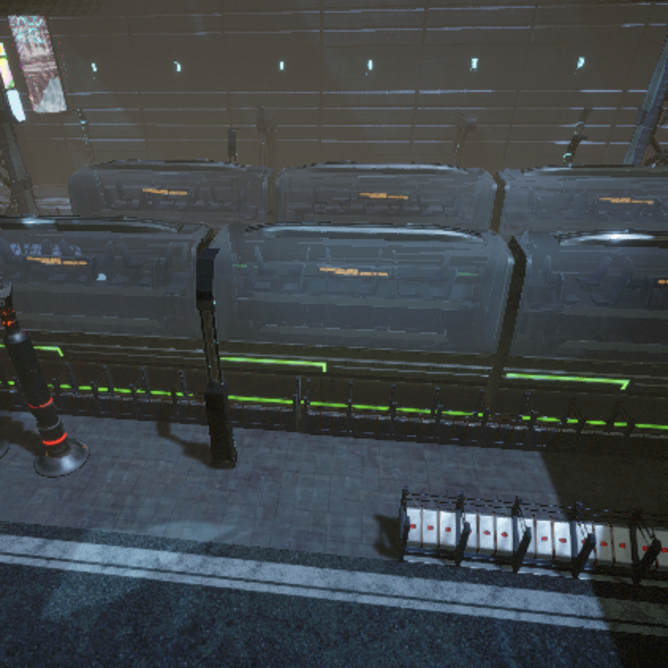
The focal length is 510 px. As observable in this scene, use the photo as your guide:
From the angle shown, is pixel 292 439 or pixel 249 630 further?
pixel 292 439

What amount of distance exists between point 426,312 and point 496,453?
5023mm

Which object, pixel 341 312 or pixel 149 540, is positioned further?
pixel 341 312

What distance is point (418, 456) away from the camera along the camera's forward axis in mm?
13766

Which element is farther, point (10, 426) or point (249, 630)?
point (10, 426)

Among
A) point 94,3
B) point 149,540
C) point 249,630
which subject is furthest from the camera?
point 94,3

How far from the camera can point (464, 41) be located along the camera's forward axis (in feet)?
105

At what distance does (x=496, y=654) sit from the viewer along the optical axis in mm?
9259

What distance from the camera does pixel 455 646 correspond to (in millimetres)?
9330

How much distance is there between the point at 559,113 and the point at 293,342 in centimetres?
2772

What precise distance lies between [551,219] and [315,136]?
1896cm

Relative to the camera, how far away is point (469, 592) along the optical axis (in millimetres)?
10331

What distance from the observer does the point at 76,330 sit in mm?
14905

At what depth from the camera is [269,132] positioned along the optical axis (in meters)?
33.6

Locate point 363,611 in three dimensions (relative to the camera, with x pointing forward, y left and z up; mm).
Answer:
(9801, -572, -5615)

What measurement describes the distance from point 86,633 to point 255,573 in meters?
3.50

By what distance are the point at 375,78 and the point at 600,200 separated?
19273mm

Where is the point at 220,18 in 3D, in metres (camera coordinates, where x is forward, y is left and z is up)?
(31.95, 6.99, 18.82)

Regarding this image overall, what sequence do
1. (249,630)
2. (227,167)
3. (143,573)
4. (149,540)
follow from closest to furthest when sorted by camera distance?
(249,630), (143,573), (149,540), (227,167)

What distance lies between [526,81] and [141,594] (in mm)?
34635

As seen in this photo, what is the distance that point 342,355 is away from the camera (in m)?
14.7

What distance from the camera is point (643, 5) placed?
31.1m

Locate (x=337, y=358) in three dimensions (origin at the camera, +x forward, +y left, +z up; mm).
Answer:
(14800, -59, -773)
